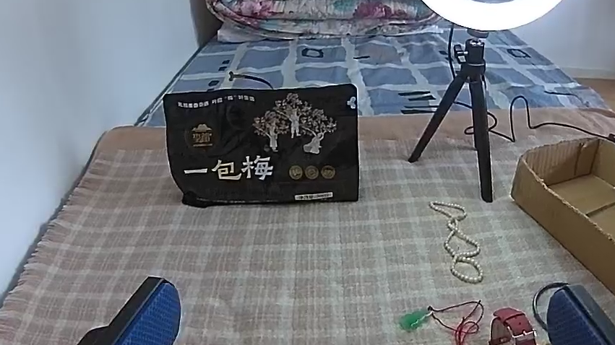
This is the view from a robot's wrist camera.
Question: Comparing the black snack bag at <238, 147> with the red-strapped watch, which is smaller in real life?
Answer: the red-strapped watch

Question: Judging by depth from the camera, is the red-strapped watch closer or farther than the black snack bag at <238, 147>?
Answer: closer

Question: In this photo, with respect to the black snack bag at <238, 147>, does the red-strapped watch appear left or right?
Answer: right

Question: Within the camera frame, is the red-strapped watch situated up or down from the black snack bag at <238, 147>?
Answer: down

